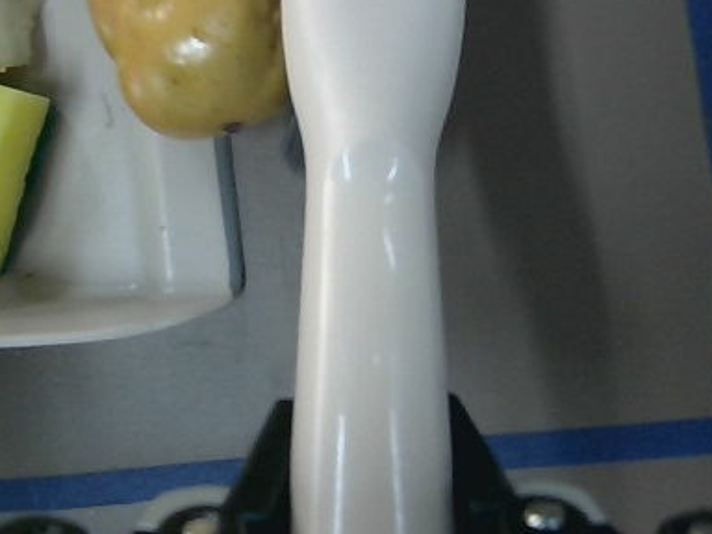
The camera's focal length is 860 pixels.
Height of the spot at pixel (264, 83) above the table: 4.1 cm
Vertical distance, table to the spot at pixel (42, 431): 0.0 cm
